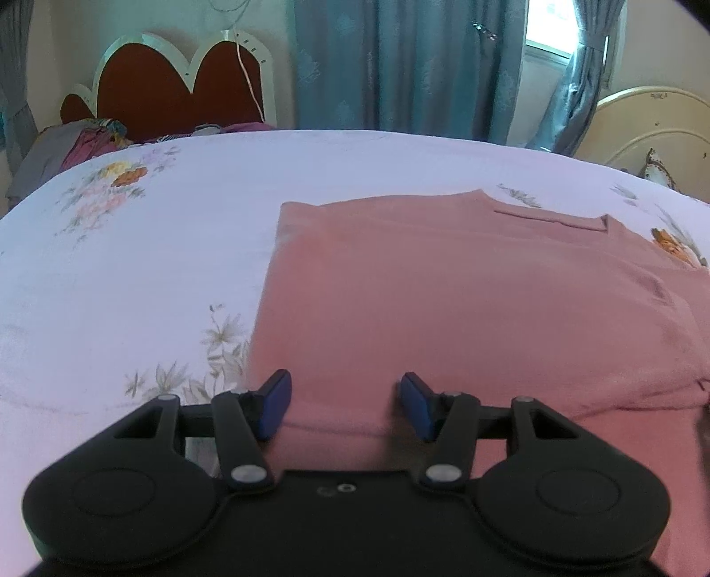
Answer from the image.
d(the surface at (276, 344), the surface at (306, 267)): 7 centimetres
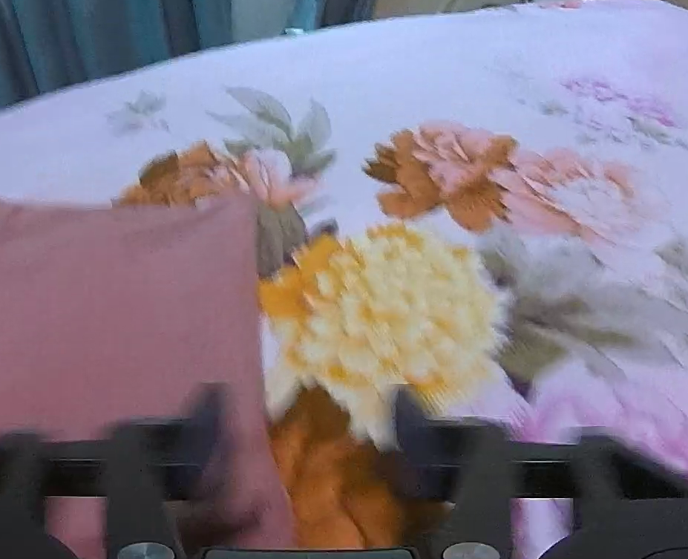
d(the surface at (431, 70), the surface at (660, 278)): 27 centimetres
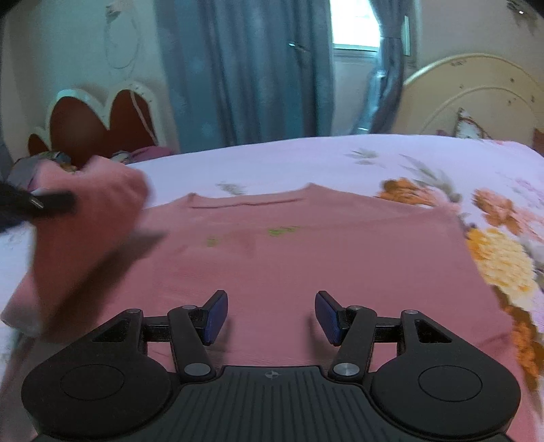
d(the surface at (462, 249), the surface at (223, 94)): 124 centimetres
